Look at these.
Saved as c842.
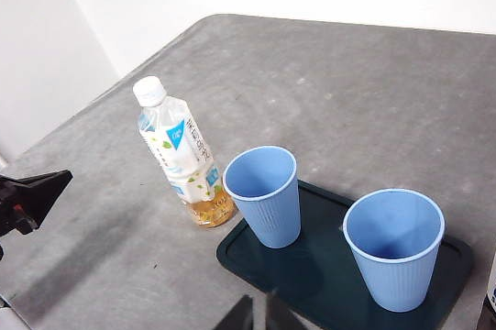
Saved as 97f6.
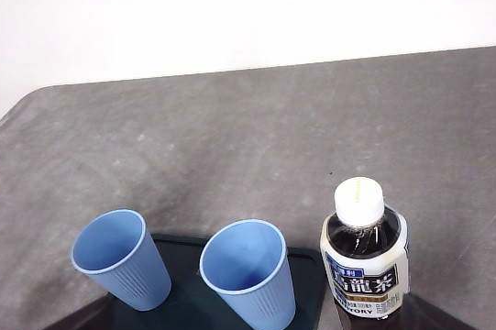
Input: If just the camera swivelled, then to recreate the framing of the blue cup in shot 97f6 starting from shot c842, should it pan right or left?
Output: Right
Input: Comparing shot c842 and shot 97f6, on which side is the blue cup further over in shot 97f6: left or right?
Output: Left
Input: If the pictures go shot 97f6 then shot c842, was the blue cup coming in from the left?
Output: Yes
